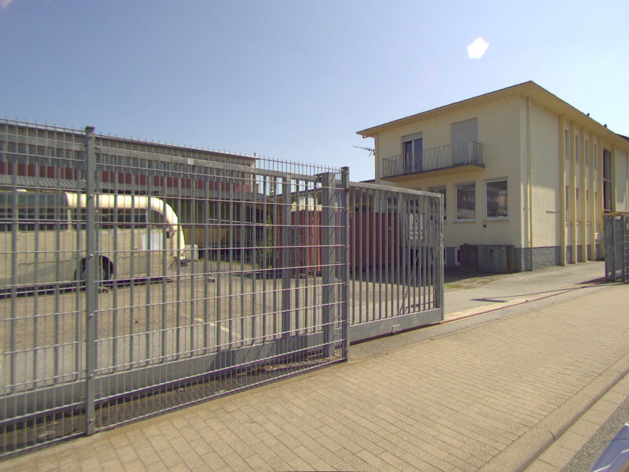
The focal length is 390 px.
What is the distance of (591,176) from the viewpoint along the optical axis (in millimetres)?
21476

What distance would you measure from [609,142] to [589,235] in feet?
24.2

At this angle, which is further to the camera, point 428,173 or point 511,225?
point 428,173

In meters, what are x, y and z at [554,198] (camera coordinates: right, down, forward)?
(11.24, -1.71, 17.94)

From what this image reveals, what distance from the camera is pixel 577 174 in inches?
765

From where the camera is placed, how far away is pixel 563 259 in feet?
60.7

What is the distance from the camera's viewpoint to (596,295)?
8.92 meters

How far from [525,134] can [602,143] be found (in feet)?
35.1

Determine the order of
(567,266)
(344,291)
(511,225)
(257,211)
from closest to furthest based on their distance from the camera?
(257,211), (344,291), (511,225), (567,266)

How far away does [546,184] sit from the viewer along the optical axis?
1728cm

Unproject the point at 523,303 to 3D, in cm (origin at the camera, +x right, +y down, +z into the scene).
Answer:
(436, 135, 803)

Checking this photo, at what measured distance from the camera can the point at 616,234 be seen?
1232cm

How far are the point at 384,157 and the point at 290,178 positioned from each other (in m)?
16.5

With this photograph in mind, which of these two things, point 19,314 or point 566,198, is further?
point 566,198

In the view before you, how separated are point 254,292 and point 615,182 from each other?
25.5 meters

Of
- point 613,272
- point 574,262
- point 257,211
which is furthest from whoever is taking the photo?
point 574,262

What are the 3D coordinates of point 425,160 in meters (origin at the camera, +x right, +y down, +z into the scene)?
(5.54, -3.64, 19.36)

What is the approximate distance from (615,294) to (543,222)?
340 inches

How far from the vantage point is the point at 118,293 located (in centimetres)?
1106

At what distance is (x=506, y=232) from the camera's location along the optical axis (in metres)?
16.3

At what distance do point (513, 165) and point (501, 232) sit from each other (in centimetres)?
275

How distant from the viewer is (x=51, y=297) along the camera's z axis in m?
10.7

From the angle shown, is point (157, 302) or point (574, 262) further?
point (574, 262)
